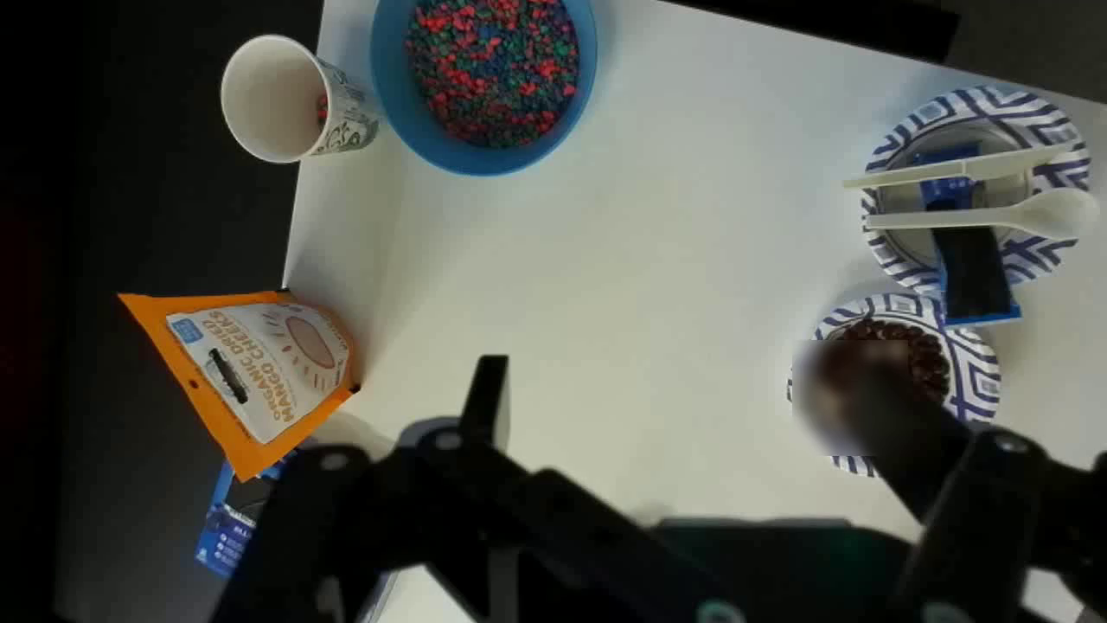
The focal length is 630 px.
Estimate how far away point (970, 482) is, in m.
0.097
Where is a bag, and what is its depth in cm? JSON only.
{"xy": [260, 376], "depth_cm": 49.2}
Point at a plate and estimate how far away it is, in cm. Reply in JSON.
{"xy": [1030, 111], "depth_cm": 43.1}
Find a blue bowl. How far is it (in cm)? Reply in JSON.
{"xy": [484, 162], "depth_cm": 50.2}
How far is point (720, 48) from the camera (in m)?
0.495
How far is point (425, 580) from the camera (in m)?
0.653
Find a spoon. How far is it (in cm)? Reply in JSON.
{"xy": [1000, 217], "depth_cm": 44.0}
